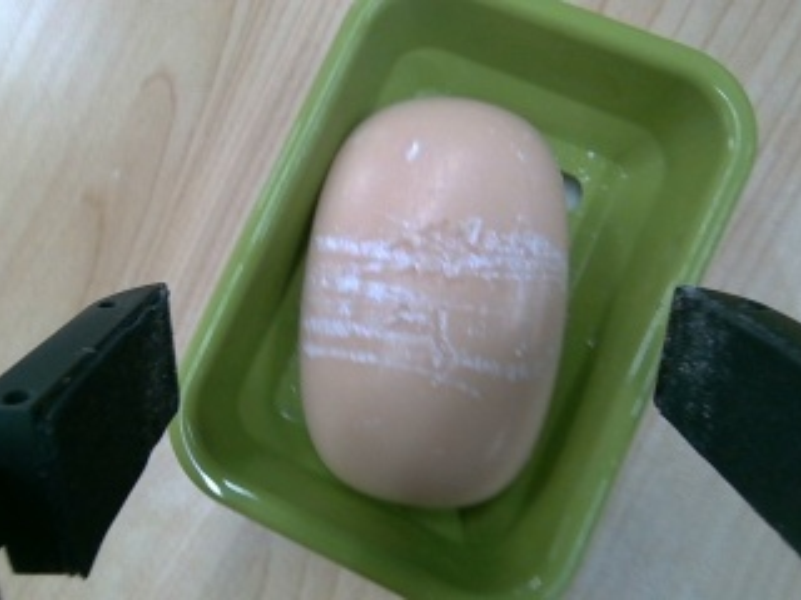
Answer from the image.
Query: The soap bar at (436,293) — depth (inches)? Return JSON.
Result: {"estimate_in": 4.3}
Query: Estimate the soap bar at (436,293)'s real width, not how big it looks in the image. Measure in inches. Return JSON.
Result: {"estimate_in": 2.2}
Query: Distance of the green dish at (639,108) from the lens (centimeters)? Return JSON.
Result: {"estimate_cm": 12.6}
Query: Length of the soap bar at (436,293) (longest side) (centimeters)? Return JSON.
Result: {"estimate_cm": 8.9}
